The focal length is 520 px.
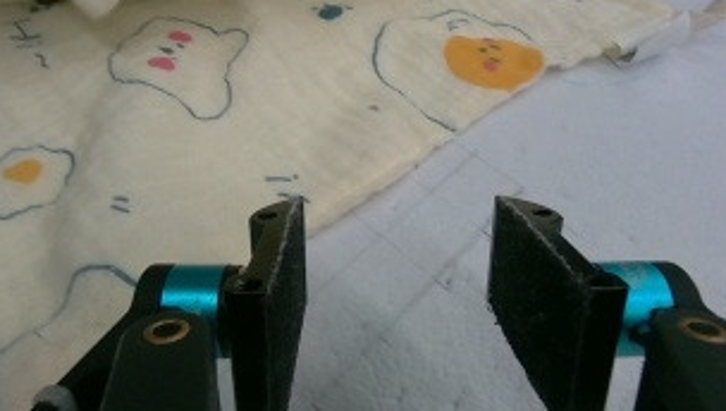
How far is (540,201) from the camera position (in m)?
0.167

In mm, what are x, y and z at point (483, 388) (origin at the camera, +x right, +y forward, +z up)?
(29, 126, -45)

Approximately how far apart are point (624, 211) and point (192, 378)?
15.2cm

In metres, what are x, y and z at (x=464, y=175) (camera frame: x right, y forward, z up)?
(0.033, 0.170, 0.010)

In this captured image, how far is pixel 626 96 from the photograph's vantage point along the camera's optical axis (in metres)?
0.206

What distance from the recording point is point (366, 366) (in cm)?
12.6

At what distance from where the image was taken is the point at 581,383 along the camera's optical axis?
0.069 meters

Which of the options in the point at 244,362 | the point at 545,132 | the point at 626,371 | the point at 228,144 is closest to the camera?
the point at 244,362

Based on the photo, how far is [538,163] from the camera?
17.7cm

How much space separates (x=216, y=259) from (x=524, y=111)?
125 mm

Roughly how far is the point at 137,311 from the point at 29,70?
0.459 ft

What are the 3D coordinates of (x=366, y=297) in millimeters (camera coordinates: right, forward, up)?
(1, 138, -25)

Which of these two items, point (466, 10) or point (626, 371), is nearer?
point (626, 371)

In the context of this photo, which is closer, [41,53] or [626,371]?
[626,371]

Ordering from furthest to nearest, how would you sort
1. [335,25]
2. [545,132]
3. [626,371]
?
[335,25]
[545,132]
[626,371]

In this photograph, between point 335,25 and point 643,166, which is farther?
point 335,25

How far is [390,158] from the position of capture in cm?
17.0

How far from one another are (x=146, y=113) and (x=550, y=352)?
145mm

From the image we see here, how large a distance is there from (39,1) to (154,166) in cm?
9.9

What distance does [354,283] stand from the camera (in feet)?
0.459

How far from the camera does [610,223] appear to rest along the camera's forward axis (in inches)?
6.48

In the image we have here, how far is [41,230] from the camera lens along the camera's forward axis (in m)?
0.137

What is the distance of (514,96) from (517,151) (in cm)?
2.9
